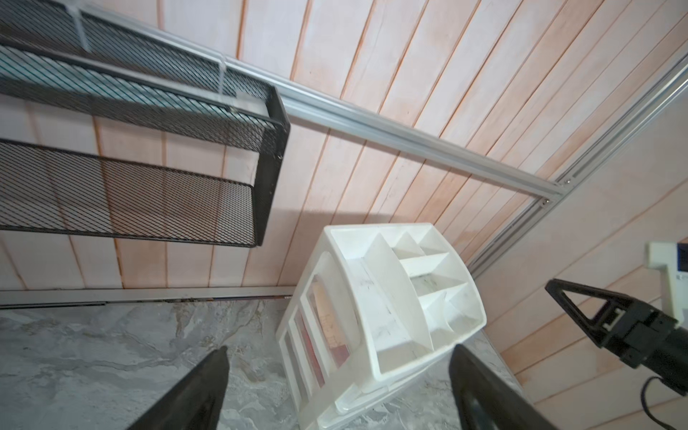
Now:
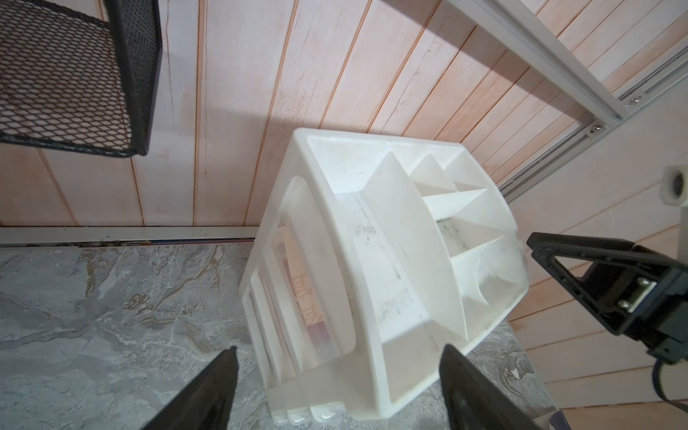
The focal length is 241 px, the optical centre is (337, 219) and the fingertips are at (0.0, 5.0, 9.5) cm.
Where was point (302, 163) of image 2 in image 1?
[328, 244]
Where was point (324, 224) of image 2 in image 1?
[341, 276]
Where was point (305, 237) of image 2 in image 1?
[330, 287]
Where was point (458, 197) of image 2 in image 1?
[427, 259]
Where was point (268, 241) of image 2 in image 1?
[304, 292]
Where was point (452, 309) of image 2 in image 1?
[423, 332]
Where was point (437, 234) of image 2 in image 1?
[409, 282]
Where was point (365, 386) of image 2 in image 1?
[366, 365]
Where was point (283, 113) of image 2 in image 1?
[311, 207]
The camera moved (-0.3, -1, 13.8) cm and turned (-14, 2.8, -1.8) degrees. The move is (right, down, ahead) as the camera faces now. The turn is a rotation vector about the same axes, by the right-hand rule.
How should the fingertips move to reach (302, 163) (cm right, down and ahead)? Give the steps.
Match in image 1: (328, 244)
Lens distortion: small, but non-square pixels can throw off triangulation
Estimated depth ≈ 16.2 cm
Right of the camera ≈ -2.3 cm
Down from the camera ≈ -3.5 cm
Offset = (right, down, depth) - fingertips = (-2.3, -3.5, 16.2) - (0.0, 5.0, 9.5) = (-2.3, -8.5, 6.7) cm
Between the fingers? no
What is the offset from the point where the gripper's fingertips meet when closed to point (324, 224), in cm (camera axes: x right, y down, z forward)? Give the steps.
Match in image 1: (341, 276)
Lens distortion: small
With the camera's turn undone = (341, 276) rotated by (14, -2.8, 1.8) degrees = (328, 216)
Shift in y = 216 - 224 = -8 px, too small to triangulate
Estimated depth ≈ 16.0 cm
Right of the camera = (x - centre x) · depth / focal length = (324 - 337) · 16.0 / 241 = -0.9 cm
Down from the camera = (y - centre y) · depth / focal length = (224 - 219) · 16.0 / 241 = 0.3 cm
Offset = (right, down, depth) - fingertips = (-0.9, 0.3, 16.0) - (0.0, 5.0, 9.5) = (-0.9, -4.7, 6.5) cm
Between the fingers? no
